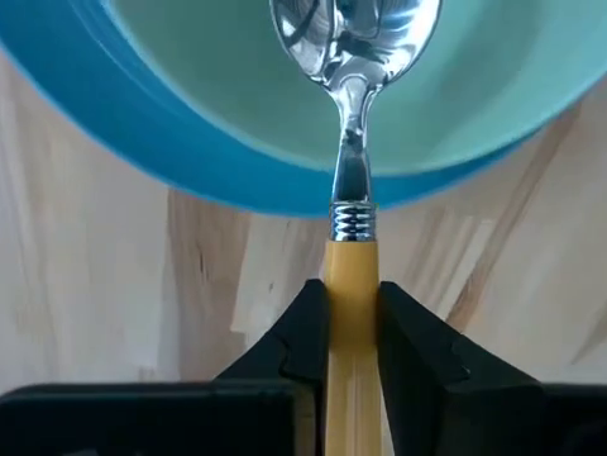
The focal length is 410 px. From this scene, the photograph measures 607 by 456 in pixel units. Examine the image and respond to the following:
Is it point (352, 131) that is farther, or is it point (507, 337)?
point (507, 337)

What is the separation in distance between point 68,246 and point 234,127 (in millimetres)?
167

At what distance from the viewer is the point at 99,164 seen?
8.19 inches

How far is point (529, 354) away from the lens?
272 mm

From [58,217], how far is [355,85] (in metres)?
0.19

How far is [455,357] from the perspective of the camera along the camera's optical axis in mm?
65

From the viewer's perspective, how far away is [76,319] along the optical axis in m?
0.26

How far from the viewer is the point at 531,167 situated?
20.4 centimetres

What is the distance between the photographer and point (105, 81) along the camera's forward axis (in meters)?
0.17

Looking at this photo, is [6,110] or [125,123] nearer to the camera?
[125,123]

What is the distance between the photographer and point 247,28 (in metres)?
0.13

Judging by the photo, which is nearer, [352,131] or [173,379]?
[352,131]

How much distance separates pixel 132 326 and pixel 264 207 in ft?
0.46

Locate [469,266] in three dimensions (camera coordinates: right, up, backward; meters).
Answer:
(0.098, -0.023, -0.236)

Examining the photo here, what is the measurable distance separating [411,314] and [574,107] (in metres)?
0.17

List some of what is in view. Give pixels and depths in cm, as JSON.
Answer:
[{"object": "wooden-handled metal spoon", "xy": [352, 190], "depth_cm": 9.9}]

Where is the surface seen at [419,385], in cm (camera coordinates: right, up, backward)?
(2.0, -2.7, -6.9)

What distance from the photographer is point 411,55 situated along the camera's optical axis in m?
0.10
